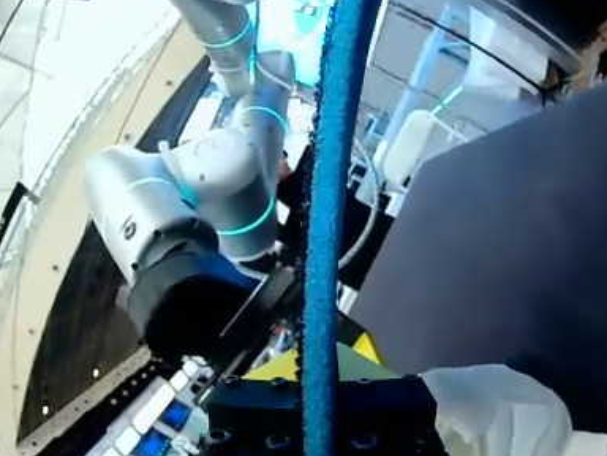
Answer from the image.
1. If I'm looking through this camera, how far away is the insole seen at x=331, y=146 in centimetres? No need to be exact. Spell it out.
Six centimetres
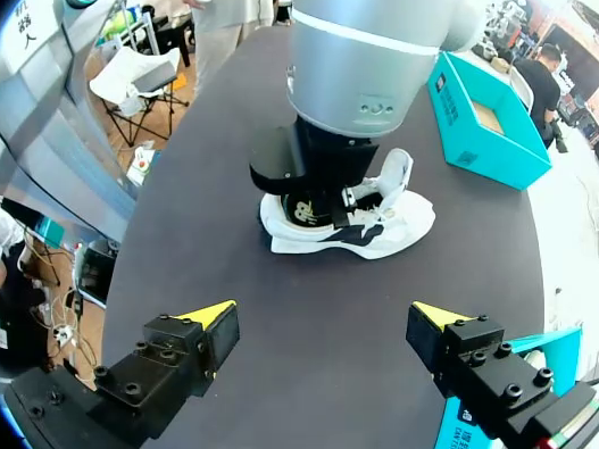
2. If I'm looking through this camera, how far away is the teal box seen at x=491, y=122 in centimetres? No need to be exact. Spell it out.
Fifty-five centimetres
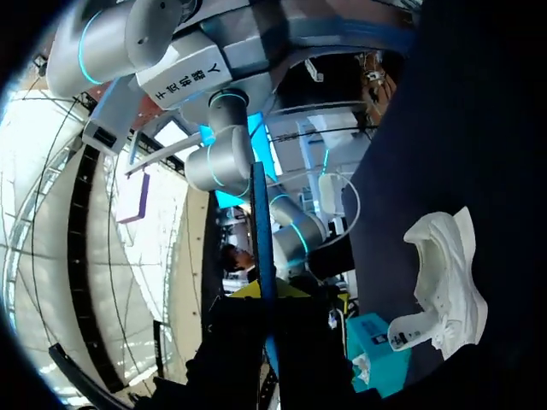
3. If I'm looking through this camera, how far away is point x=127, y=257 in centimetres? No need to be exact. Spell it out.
Three hundred sixty-nine centimetres
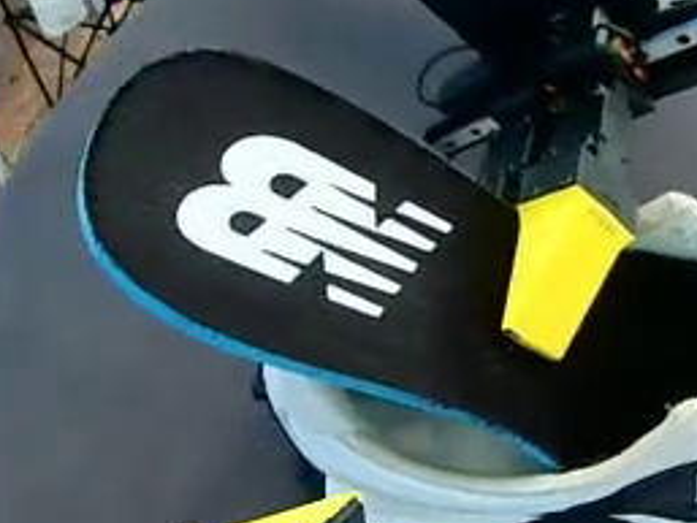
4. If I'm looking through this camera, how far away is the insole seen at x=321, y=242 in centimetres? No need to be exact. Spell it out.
Eleven centimetres
